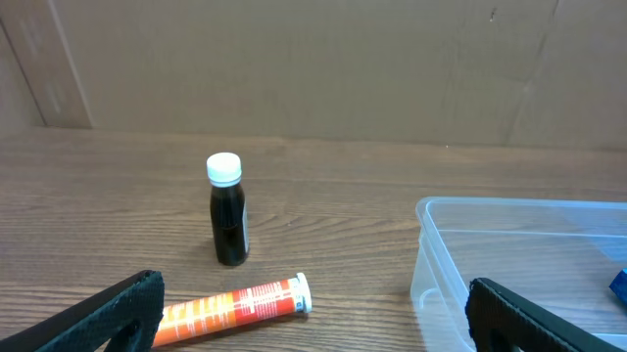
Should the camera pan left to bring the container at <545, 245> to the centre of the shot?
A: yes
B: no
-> B: no
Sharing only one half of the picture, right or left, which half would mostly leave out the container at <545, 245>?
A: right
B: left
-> B: left
